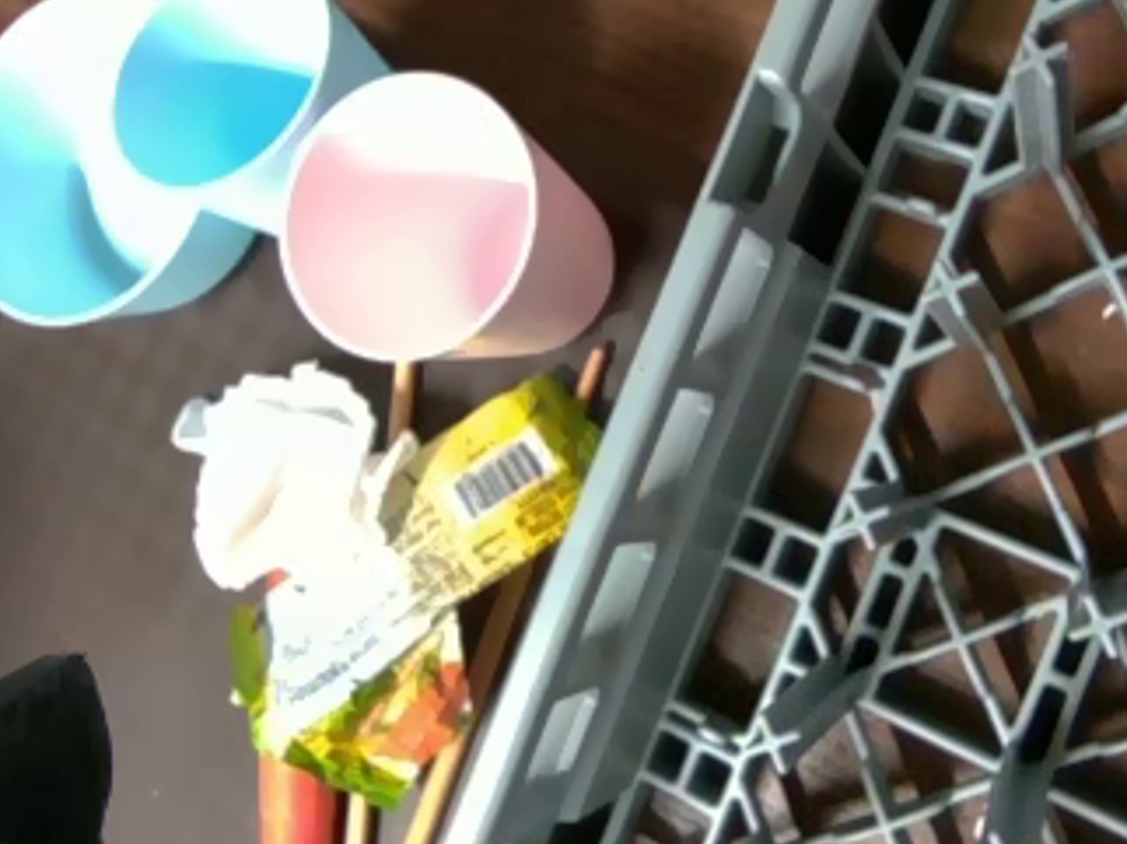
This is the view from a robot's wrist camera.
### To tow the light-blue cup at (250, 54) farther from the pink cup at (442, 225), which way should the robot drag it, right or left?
left

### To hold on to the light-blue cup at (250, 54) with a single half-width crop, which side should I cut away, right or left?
right

